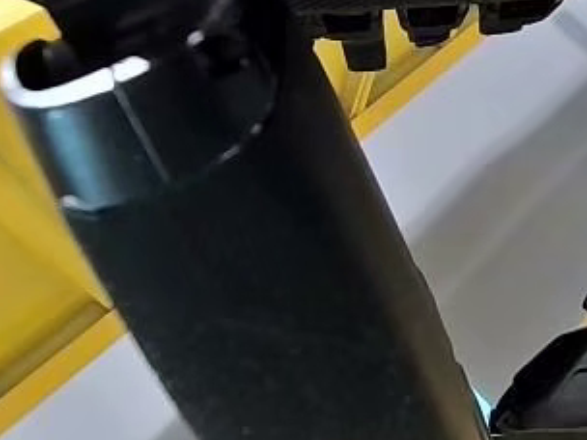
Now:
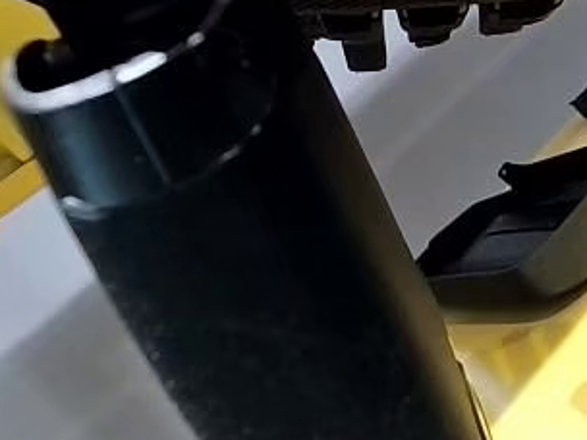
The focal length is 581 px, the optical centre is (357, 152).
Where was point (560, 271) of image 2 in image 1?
out of view
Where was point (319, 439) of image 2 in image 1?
on the gripper
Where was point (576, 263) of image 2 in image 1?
out of view
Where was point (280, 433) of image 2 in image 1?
on the gripper
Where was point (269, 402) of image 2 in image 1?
on the gripper
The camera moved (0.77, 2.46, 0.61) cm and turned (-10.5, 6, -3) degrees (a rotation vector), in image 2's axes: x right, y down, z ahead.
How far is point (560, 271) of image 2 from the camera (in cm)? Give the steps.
In image 1: out of view, so can't triangulate
Depth by eye ≈ 34.1 cm
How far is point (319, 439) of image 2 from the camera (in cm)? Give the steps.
In image 1: it moves with the camera, so can't triangulate
Depth by eye ≈ 6.3 cm
